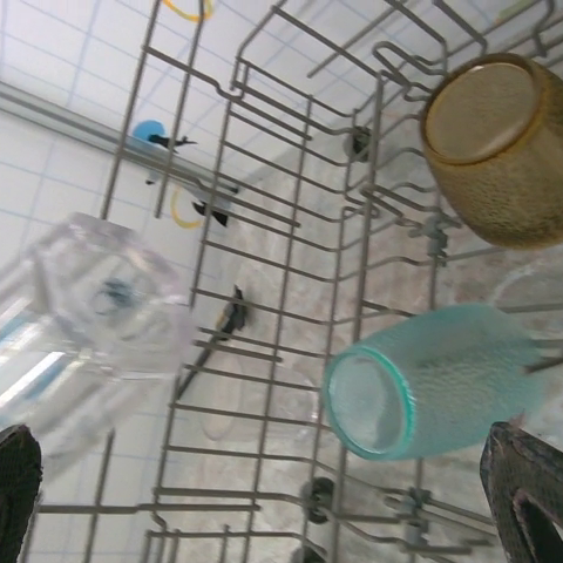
- By how much should the gripper move forward to bring its tips level with the frosted blue-green tumbler @ column 433, row 381 (millimeters)? Digits only.
= 94
- Which way and how far, on each of its three axes, should the hand travel to reach the amber pebbled tumbler @ column 521, row 147 (millimeters)? Digits only. Count right and up and forward as positive.
= (101, 43, 111)
- Looking at the image, how far left or right of the fingertips is the frosted blue-green tumbler @ column 433, row 381 (millimeters)? Digits only. Positive means right.
= 78
